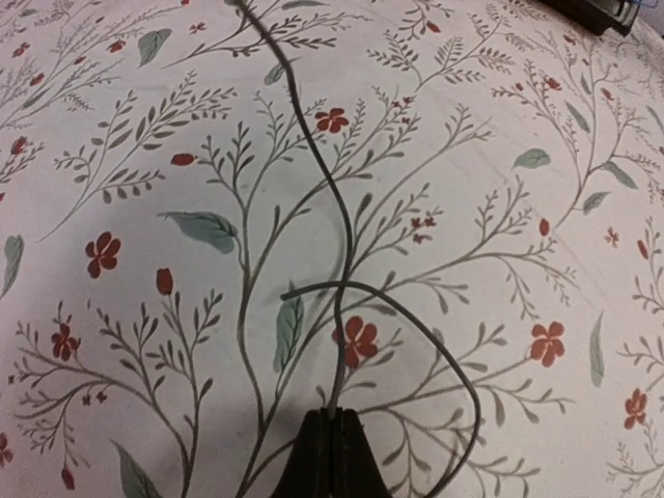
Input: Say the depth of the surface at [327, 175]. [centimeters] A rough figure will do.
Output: approx. 13 centimeters
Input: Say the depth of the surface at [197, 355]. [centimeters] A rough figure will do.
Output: approx. 10 centimeters
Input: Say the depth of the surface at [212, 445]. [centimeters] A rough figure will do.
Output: approx. 9 centimeters
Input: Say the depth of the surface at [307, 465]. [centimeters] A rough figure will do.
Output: approx. 7 centimeters
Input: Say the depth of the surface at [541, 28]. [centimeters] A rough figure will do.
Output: approx. 19 centimeters
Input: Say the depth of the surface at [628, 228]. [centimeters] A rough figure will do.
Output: approx. 14 centimeters
